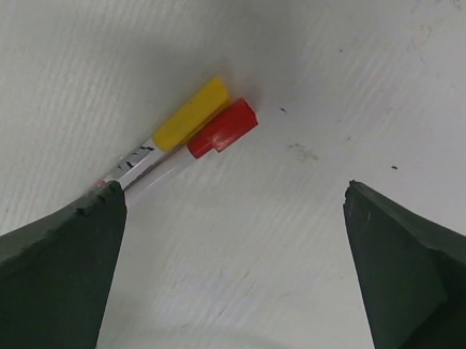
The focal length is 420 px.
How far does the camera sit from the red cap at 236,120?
roughly 7.3 inches
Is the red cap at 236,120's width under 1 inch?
yep
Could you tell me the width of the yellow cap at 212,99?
roughly 0.5 inches
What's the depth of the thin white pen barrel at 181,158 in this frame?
roughly 7.9 inches
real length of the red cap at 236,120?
roughly 1.4 inches
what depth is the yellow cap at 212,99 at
roughly 7.3 inches
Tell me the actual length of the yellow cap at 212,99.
roughly 1.6 inches
